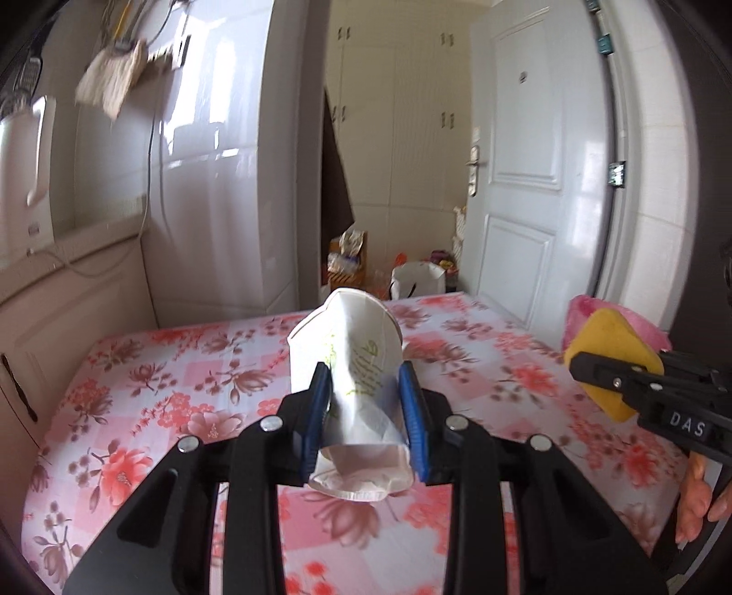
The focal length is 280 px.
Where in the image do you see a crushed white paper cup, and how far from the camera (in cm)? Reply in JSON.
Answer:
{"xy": [352, 366], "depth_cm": 10.8}

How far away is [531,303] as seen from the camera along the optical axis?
107.3 centimetres

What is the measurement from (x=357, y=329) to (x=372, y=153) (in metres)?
2.18

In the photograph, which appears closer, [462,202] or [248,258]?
[248,258]

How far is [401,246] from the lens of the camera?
2.25 metres

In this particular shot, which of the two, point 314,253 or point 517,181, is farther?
point 517,181

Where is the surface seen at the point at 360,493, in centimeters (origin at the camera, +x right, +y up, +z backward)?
(-0.2, -8.4, -10.3)

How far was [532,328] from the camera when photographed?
1075 millimetres

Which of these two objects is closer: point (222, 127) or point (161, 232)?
point (222, 127)

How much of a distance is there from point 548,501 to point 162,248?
669 millimetres

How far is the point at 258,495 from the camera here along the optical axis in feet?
0.16

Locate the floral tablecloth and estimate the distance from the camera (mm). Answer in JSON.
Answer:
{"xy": [183, 389], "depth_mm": 296}

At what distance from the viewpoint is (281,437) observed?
0.07 metres

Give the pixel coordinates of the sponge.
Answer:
(609, 353)

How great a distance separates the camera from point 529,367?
0.37 metres

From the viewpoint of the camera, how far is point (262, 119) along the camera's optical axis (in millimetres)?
390

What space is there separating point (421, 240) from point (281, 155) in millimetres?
1847

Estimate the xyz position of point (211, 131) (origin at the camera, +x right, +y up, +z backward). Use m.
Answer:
(-0.277, 0.307, -0.385)

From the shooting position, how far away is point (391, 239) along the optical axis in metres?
2.23

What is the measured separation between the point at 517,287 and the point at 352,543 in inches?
49.59
